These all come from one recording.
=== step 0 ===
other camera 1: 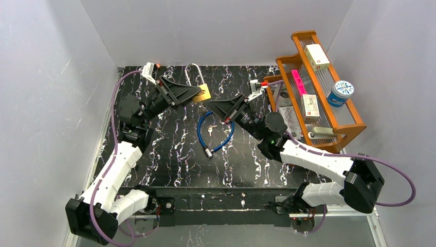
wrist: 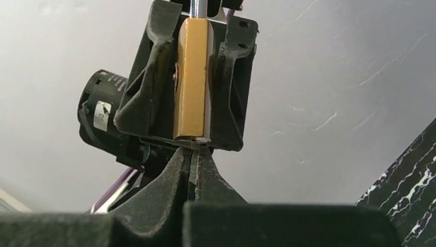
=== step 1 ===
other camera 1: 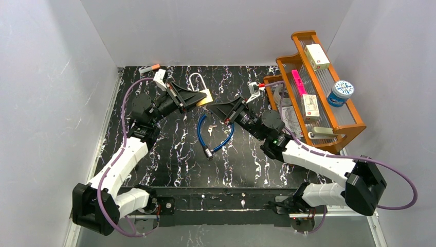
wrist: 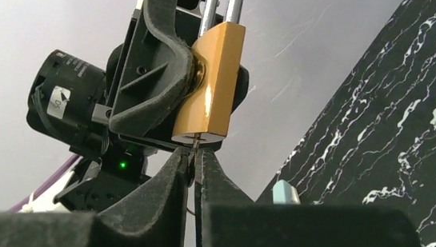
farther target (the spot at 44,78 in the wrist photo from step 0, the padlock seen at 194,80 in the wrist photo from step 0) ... spot at 44,78 in the wrist photo from step 0
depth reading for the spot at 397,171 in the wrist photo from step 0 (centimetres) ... 67
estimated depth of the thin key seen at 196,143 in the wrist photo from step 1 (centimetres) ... 15
